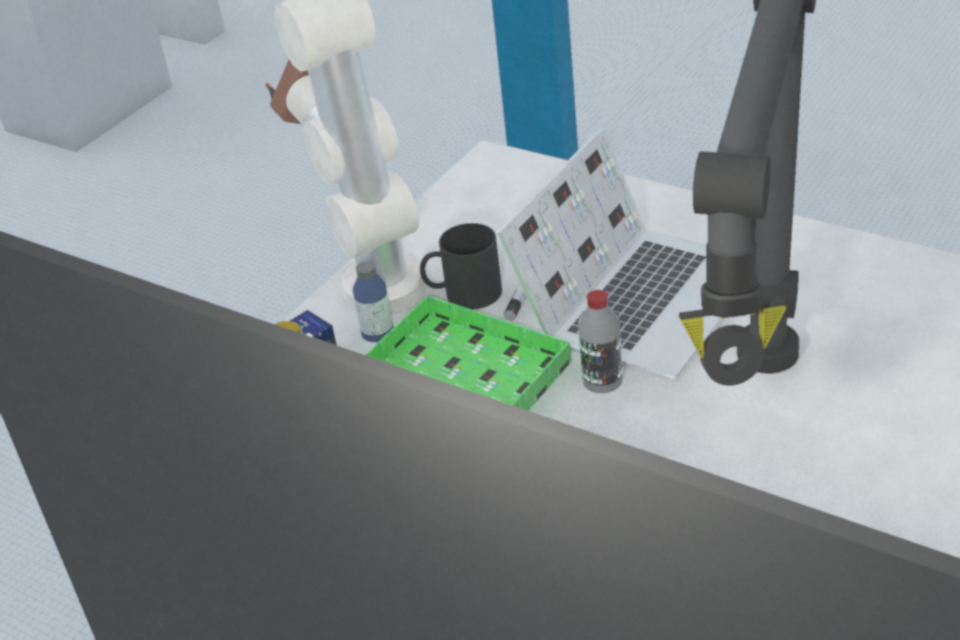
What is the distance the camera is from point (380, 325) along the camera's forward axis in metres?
2.199

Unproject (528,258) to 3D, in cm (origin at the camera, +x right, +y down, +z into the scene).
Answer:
(7.3, -9.3, 212.6)

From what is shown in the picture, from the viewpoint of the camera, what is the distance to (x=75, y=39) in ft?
13.794

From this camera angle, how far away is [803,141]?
395.1 cm

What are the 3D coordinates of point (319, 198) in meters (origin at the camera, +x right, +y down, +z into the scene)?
(-0.453, -0.343, 3.977)

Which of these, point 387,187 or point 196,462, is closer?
point 196,462

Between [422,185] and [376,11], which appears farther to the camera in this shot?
[376,11]

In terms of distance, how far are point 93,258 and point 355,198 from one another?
1.893 m

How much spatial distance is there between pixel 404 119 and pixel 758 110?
9.064 feet

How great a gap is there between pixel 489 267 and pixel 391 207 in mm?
181

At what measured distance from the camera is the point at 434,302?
2230 millimetres

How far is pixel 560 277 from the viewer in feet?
7.160

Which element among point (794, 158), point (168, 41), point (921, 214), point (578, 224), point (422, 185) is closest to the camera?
point (794, 158)

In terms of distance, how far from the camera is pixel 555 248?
2.176 metres

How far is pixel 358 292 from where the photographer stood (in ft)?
7.107

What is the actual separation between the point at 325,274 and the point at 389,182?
1.513 metres

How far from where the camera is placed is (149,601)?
6.316 ft
